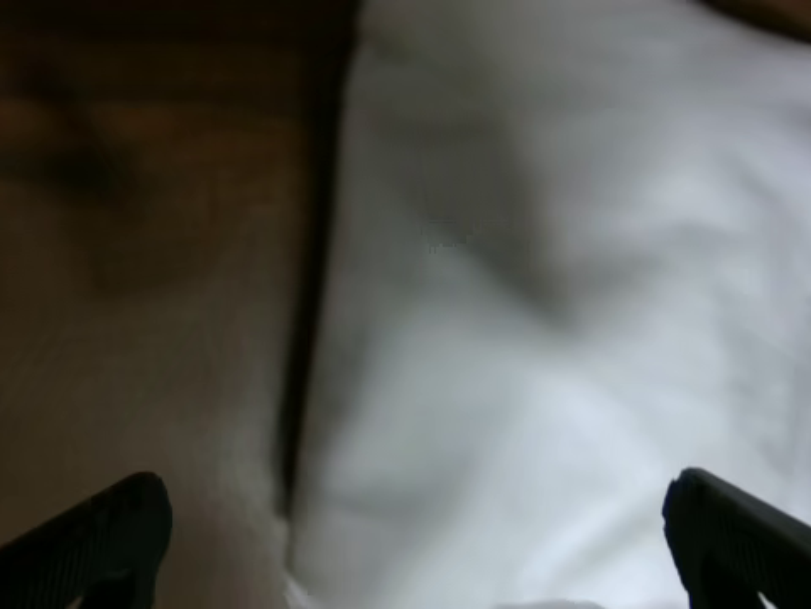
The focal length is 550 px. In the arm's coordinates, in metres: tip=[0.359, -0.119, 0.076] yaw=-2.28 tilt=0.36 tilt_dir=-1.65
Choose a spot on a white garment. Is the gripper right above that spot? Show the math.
White garment: pixel (624, 163)
Spot straight below the gripper: (344, 357)
Error right in the image ≈ 0.092 m
Error up in the image ≈ 0.058 m
Image right, in the arm's axes = (cos(yaw), sin(yaw)) = (cos(-2.28), sin(-2.28)) = (-0.651, -0.759)
Image up, in the arm's axes = (-sin(yaw), cos(yaw)) = (0.759, -0.651)
Move = error right × image right + error up × image up = 0.092 × (-0.651, -0.759) + 0.058 × (0.759, -0.651) = (-0.016, -0.108) m
New position = tip + move = (0.359, -0.119) + (-0.016, -0.108) = (0.343, -0.227) m
Length of the move = √((-0.016)² + (-0.108)²) = 0.109 m
Lined up (within 0.02 m)? 0.109 ≥ 0.02, so no
